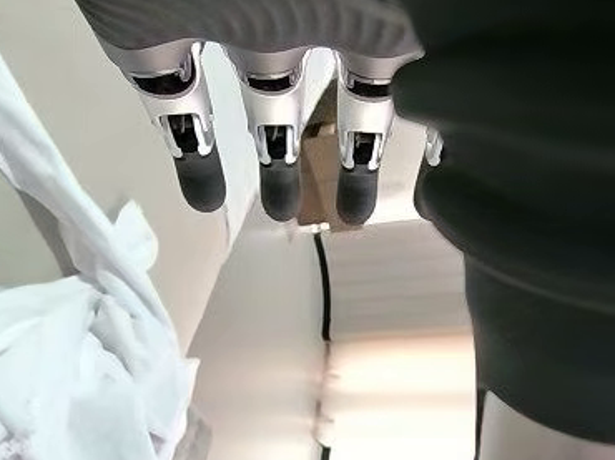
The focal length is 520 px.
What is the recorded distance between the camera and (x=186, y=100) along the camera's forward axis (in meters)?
0.143

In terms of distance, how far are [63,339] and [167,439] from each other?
0.113 meters

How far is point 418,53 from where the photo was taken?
0.088 metres

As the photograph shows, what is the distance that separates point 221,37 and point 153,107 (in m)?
0.054

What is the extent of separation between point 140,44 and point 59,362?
28.3 cm

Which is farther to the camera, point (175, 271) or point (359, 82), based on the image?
point (175, 271)

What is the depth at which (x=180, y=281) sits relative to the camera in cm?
55.6

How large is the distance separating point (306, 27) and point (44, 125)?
377 millimetres

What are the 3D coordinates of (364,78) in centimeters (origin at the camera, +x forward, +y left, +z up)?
(14.3, -1.5, 3.8)

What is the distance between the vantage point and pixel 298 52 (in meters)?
0.122

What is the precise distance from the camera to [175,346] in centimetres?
41.0

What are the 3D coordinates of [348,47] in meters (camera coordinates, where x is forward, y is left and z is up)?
(0.091, -0.007, 0.029)

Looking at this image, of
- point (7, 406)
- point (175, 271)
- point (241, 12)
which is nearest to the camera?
point (241, 12)

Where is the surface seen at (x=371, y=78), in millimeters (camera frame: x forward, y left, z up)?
(142, -17, 38)

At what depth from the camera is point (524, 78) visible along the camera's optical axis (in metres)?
0.051

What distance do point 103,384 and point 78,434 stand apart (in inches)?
1.42

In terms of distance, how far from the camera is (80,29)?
1.536 ft

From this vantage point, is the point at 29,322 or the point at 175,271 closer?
the point at 29,322

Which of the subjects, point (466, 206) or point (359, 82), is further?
point (359, 82)

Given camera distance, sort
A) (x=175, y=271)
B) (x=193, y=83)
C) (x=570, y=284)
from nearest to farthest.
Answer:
1. (x=570, y=284)
2. (x=193, y=83)
3. (x=175, y=271)

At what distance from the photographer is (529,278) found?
0.176 feet

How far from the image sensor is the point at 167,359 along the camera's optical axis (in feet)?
1.295

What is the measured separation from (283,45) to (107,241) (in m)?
0.328
